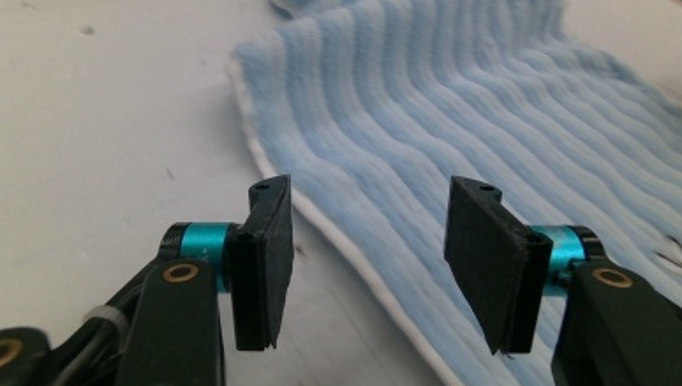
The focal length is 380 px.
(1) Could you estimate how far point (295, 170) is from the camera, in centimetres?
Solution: 15.9
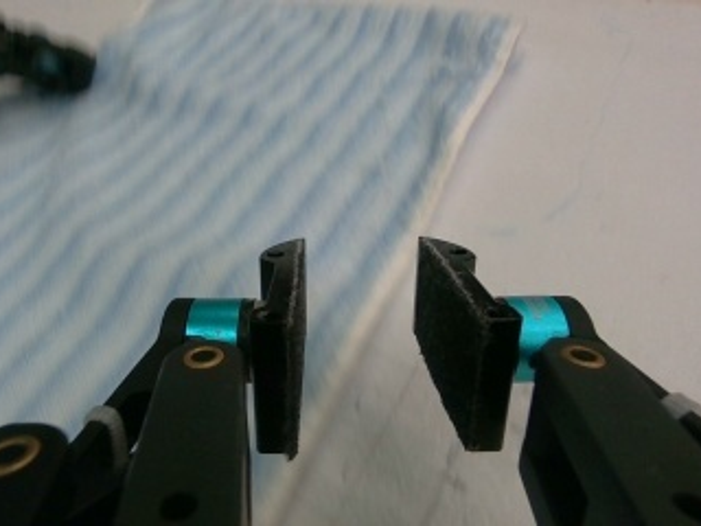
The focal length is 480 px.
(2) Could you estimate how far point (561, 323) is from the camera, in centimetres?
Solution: 7.8
